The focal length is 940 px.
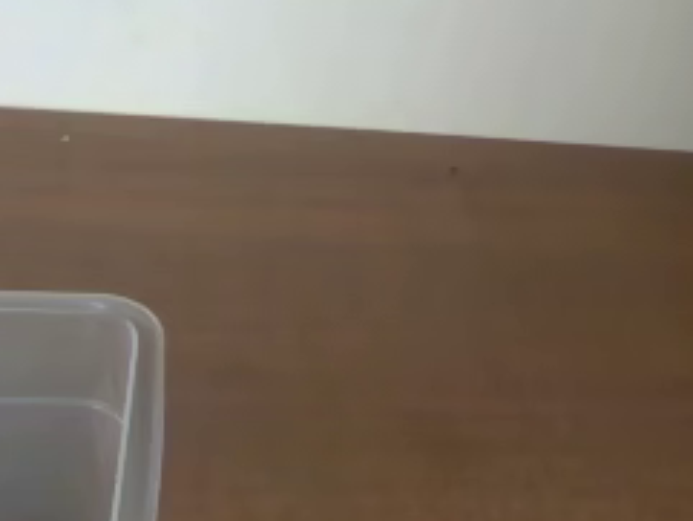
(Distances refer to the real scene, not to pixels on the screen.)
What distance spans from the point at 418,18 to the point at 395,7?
0.017 m

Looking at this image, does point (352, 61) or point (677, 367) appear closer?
point (677, 367)

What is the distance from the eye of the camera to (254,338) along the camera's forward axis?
1.374ft

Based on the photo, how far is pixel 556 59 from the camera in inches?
24.08

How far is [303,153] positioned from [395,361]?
8.47 inches

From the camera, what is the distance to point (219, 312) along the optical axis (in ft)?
1.417

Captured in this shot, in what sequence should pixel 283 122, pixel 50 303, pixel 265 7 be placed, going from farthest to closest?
pixel 283 122
pixel 265 7
pixel 50 303

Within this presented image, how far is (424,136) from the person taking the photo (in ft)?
2.074

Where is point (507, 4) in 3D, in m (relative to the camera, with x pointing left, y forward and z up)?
(-0.104, 0.591, 0.164)

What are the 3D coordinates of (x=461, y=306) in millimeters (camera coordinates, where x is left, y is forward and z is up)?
(-57, 455, -22)

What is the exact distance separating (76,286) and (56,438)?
162 millimetres

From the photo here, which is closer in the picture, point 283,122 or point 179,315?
point 179,315

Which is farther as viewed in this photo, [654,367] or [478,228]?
[478,228]

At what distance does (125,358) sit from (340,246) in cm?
23.8

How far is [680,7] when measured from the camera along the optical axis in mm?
597

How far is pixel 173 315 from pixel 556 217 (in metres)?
0.241

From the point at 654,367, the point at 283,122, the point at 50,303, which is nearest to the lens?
the point at 50,303

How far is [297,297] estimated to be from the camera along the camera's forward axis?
450 millimetres

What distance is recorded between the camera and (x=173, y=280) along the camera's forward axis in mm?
453

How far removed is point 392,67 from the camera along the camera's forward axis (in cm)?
60.9

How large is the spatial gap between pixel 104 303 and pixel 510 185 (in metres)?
0.362

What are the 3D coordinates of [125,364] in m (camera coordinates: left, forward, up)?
(0.062, 0.267, -0.029)

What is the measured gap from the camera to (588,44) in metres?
0.608
